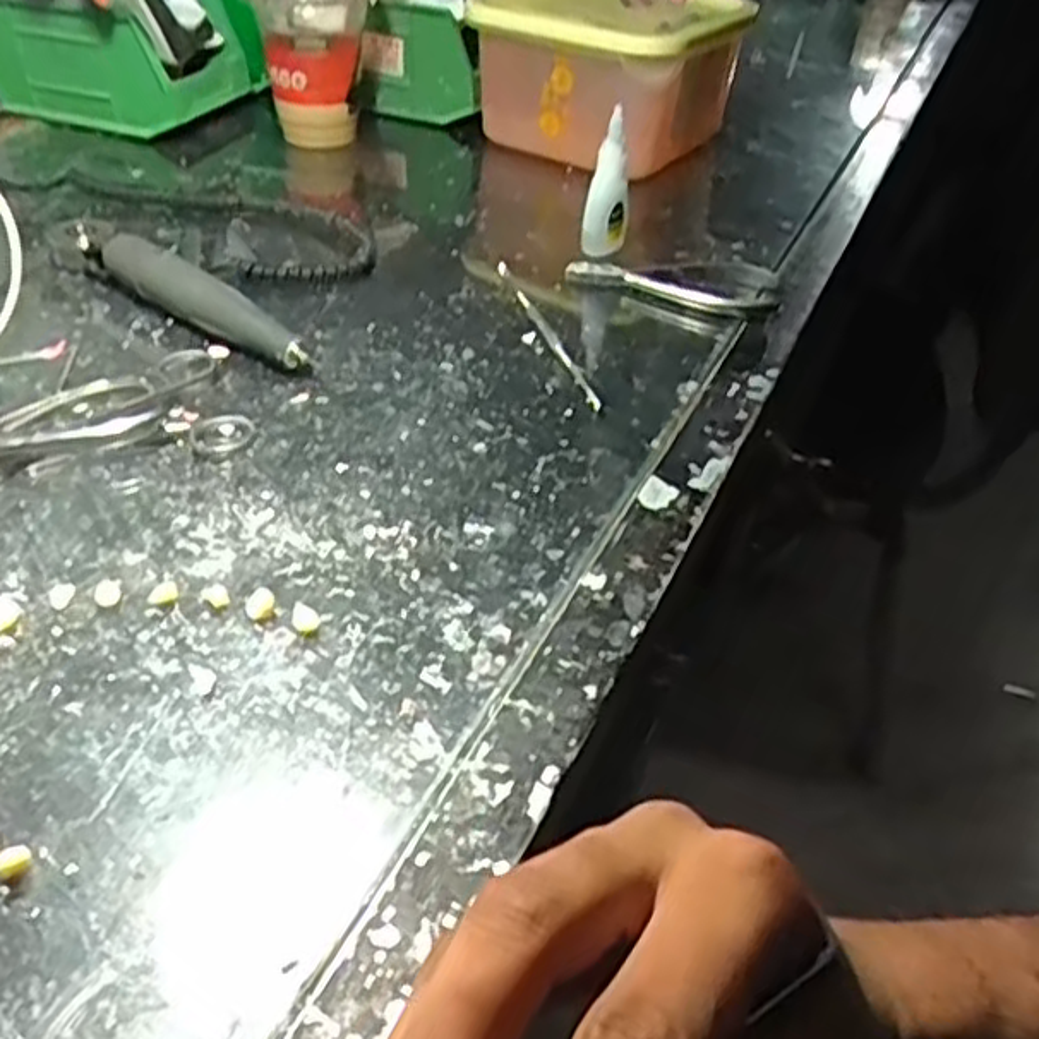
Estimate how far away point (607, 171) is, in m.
0.600
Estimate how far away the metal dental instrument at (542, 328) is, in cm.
54.8
